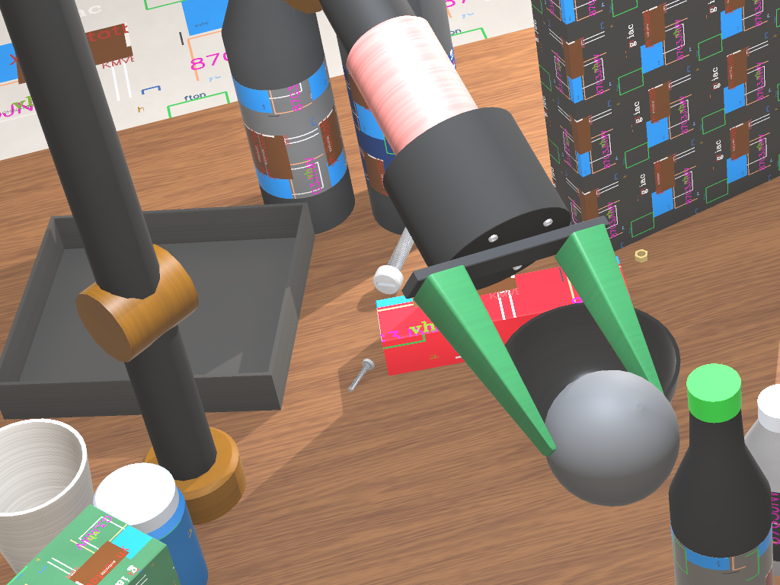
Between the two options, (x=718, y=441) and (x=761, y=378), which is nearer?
(x=718, y=441)

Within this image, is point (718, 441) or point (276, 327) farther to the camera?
point (276, 327)

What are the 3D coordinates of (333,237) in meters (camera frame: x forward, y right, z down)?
(1.568, -0.047, -0.046)

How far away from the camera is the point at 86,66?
1.119 m

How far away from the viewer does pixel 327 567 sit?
130.3 centimetres

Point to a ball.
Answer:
[612,438]

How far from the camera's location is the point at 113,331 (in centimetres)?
123.0

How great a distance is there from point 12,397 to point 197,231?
0.226 m

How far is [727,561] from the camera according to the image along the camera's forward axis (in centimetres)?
111.3

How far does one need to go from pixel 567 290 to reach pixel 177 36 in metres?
1.666

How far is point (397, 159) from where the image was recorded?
960mm

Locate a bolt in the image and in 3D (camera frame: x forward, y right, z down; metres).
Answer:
(391, 272), at (1.491, 0.001, -0.016)

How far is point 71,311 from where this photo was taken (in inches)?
60.77

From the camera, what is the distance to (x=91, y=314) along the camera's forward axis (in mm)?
1240

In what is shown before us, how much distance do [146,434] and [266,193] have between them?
0.812ft

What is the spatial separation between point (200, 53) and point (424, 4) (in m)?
1.546

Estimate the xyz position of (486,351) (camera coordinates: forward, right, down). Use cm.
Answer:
(91.8, 4.7, 2.9)

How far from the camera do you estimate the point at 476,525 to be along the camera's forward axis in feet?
4.300

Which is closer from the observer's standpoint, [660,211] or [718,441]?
[718,441]
